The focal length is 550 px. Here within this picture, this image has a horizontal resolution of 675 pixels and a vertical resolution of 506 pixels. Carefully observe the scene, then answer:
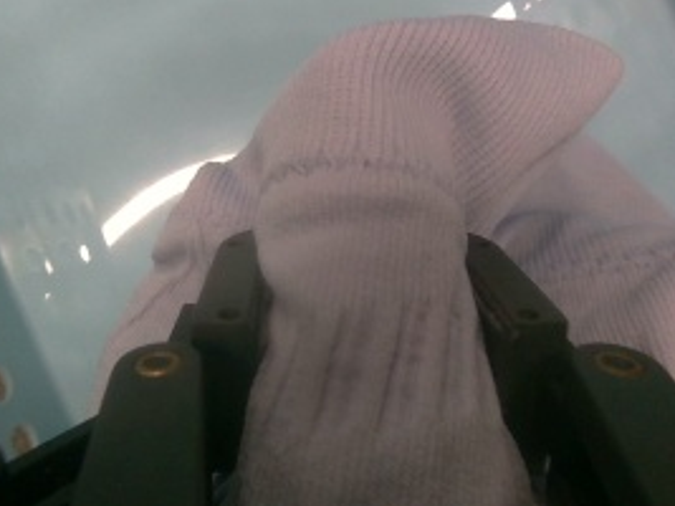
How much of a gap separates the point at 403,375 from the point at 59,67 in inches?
4.95

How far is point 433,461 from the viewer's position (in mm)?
70

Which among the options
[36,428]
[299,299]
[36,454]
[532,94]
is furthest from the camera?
[36,428]

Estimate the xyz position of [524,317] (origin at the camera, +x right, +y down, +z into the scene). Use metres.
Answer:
(0.026, 0.009, 0.079)

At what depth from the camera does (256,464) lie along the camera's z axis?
7.4 centimetres

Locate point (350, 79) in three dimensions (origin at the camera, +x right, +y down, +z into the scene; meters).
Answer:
(0.002, -0.030, 0.095)

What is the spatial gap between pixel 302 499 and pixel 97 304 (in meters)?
0.097

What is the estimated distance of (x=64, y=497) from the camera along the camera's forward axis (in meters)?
0.062

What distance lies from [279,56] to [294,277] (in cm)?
8.4

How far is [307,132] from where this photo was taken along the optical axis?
0.093 metres

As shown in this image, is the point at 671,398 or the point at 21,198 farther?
the point at 21,198

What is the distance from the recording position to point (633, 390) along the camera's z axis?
6.6 centimetres

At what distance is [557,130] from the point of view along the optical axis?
0.112 meters

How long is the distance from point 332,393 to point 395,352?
0.035 feet

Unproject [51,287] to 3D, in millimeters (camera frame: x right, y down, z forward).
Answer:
(-77, 9, 143)

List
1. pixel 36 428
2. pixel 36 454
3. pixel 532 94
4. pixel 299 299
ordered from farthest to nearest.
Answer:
pixel 36 428, pixel 532 94, pixel 299 299, pixel 36 454

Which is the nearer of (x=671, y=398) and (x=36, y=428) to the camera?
(x=671, y=398)

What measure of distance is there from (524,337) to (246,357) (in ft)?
0.124

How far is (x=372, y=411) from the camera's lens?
7.4cm

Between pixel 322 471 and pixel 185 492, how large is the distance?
0.080ft

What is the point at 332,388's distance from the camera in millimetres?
77

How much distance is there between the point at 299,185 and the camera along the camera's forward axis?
0.090 m

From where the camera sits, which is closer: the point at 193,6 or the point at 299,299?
the point at 299,299
